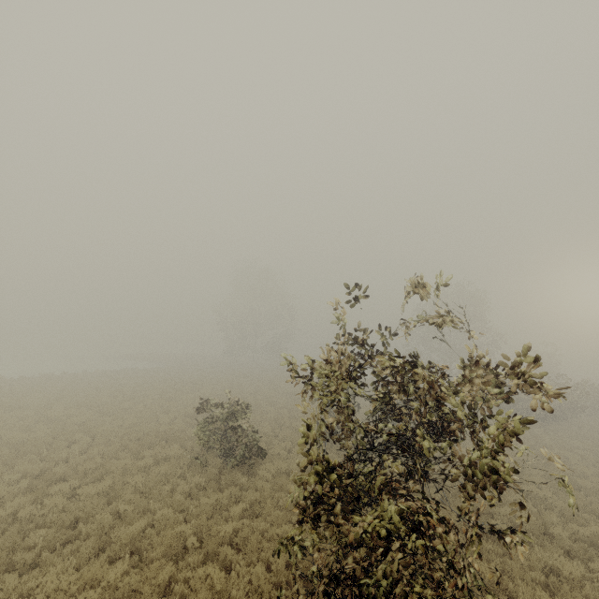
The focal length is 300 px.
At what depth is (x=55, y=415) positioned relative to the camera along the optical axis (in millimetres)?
17234

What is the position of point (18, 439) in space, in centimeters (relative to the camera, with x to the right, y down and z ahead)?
(-1288, 641, 1372)

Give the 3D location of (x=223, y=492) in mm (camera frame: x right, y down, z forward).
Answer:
(-2786, 7058, 10938)

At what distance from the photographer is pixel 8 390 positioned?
22.7 m

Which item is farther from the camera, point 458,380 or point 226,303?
point 226,303

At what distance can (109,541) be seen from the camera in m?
8.14

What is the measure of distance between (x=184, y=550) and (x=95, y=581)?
2190 millimetres

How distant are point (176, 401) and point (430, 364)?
72.8ft

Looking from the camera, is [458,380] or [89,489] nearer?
[458,380]

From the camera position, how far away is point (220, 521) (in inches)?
369

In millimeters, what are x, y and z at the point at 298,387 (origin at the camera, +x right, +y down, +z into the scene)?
(-152, 9552, 32344)

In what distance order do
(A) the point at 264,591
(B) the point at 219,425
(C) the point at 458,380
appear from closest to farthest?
(C) the point at 458,380, (A) the point at 264,591, (B) the point at 219,425

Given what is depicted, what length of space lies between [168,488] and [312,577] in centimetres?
750

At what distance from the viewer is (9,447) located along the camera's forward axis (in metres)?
13.2

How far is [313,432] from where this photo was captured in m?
4.19

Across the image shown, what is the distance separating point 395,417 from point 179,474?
29.6ft

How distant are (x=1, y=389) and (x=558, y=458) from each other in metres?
32.2

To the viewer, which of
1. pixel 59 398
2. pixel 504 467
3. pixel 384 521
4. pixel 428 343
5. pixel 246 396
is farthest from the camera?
pixel 428 343

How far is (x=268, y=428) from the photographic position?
57.3ft

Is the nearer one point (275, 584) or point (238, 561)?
point (275, 584)
